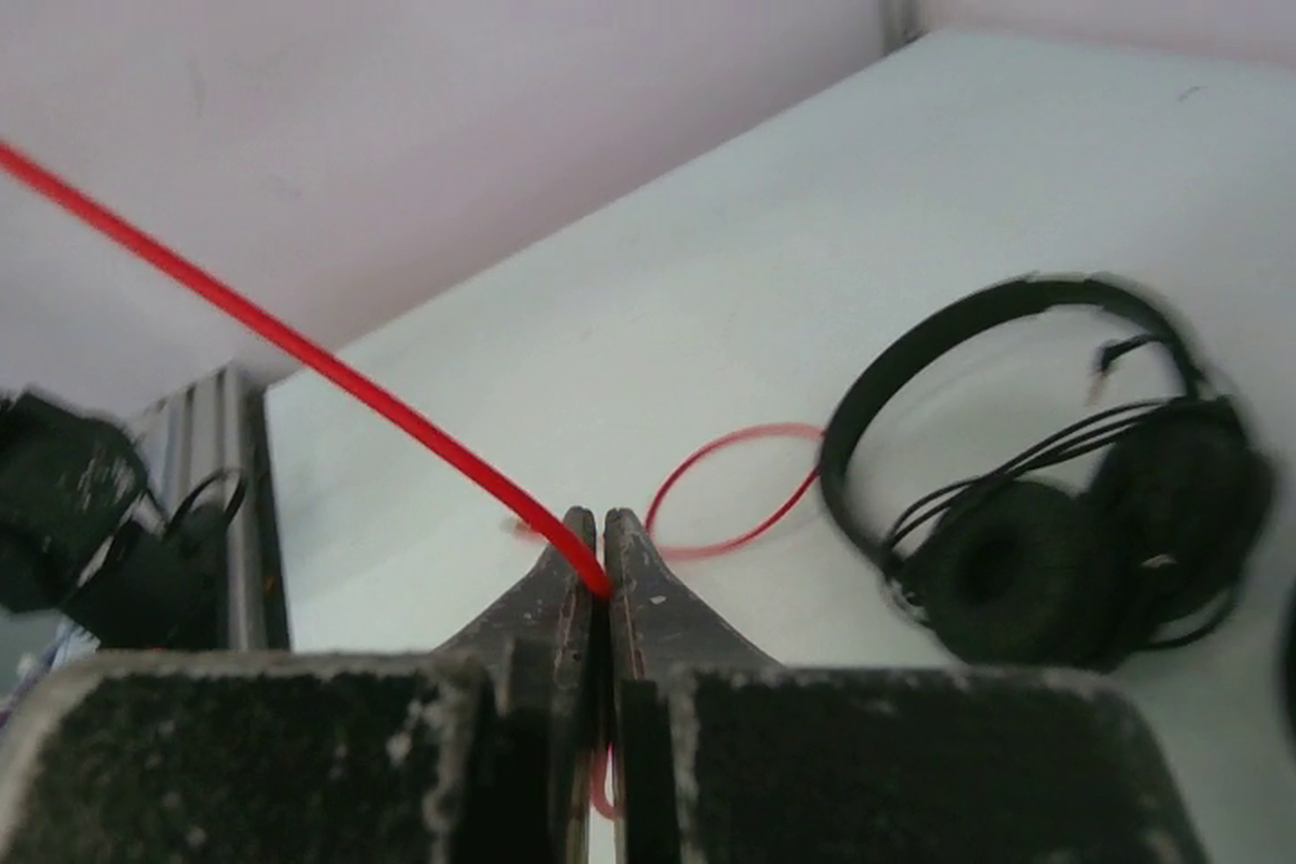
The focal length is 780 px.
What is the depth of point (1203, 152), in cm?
45.8
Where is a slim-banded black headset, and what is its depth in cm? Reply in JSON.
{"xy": [1050, 575], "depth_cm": 23.6}
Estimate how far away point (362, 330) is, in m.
0.731
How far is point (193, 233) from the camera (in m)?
0.636
